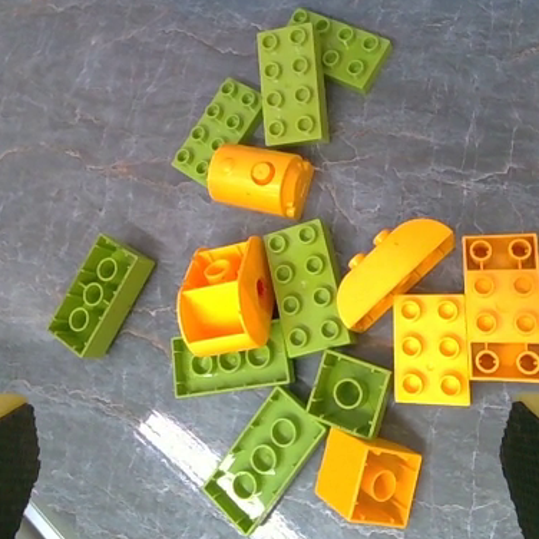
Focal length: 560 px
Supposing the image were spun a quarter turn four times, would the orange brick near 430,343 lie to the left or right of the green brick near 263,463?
right

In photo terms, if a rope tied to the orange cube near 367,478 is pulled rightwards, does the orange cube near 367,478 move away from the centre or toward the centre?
away from the centre

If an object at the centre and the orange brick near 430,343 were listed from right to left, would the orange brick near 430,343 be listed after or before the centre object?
before

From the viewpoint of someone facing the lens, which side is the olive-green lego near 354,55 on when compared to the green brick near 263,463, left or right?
left

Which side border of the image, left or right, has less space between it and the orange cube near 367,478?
right

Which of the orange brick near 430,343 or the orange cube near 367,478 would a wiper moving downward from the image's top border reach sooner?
the orange brick

